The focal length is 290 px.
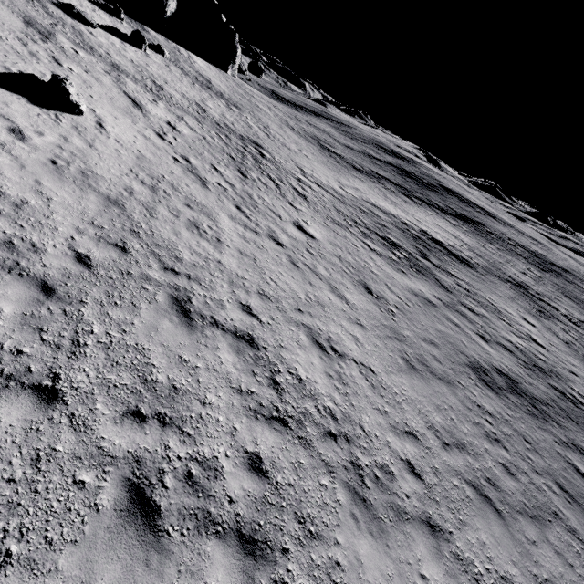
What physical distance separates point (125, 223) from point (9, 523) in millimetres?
6998

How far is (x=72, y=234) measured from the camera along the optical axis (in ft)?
23.2

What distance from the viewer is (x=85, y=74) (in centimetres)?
1494

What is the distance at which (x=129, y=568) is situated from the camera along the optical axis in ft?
12.2

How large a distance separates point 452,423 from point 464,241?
99.5 feet

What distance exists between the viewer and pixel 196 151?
15.9m

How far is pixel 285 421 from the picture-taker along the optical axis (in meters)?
6.43

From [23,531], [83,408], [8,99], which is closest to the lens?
[23,531]

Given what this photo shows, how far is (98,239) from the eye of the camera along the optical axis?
7398 millimetres

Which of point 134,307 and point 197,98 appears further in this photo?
point 197,98

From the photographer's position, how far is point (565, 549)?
755 cm

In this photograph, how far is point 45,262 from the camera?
6.13m

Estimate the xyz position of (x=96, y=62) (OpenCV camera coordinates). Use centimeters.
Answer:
(-1156, -1356, 1725)

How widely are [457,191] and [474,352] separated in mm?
58758

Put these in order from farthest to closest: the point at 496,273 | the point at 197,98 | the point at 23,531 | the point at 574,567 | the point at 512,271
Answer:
the point at 512,271 > the point at 496,273 > the point at 197,98 > the point at 574,567 > the point at 23,531

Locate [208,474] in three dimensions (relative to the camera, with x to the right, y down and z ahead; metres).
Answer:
(-1.41, 3.09, 4.93)

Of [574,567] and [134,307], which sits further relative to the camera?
[574,567]

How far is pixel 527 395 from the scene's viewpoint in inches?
512

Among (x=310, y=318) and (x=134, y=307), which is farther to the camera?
(x=310, y=318)

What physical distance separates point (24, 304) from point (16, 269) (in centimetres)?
90

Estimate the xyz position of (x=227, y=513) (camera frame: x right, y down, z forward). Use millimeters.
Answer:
(-1032, 3549, 4684)

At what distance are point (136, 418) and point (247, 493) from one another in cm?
230

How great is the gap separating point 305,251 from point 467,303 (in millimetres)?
12363
